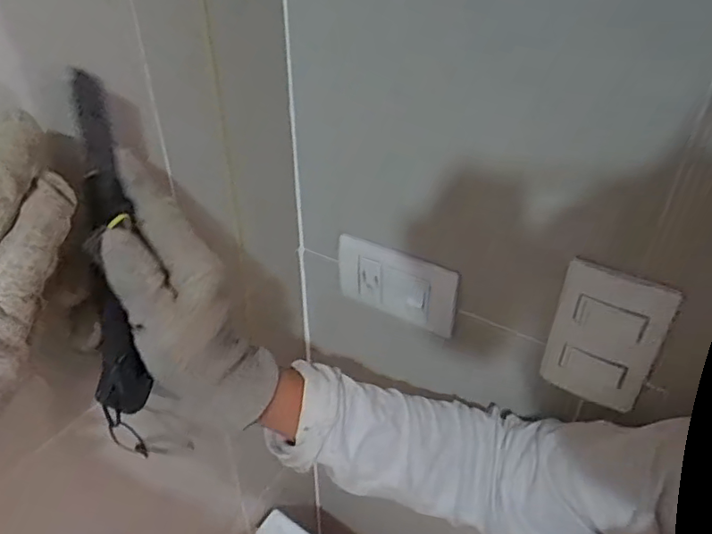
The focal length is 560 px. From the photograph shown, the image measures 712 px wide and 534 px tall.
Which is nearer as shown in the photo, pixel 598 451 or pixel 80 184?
pixel 80 184

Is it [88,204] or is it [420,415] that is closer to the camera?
[88,204]

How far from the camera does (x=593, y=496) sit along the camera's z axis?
0.356 metres

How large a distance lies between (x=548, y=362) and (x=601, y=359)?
42mm

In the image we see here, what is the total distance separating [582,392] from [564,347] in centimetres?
4.2

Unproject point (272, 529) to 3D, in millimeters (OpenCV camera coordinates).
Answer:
(-99, 312, 663)

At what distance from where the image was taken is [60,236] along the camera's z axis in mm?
261

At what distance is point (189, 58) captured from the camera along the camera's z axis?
35.5 centimetres

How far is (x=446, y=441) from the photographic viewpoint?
409mm

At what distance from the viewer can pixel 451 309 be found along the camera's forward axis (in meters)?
0.460

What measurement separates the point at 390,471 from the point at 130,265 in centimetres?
23.6

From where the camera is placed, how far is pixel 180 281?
327mm

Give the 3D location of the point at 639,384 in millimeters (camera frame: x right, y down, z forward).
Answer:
(196, 81, 386)

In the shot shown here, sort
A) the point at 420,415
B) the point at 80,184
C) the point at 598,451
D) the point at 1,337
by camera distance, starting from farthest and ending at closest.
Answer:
1. the point at 420,415
2. the point at 598,451
3. the point at 80,184
4. the point at 1,337

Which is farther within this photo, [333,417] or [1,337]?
[333,417]

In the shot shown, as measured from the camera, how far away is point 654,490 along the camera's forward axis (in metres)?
0.324

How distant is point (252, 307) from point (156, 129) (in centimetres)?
19.4

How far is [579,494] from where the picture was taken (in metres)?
0.361

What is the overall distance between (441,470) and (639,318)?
0.174 metres

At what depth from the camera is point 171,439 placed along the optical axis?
0.412 metres

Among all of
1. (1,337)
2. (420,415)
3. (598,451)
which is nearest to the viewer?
(1,337)

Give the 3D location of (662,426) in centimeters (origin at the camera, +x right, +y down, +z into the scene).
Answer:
(19.4, 10.1, 35.3)

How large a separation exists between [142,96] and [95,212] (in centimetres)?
8.2
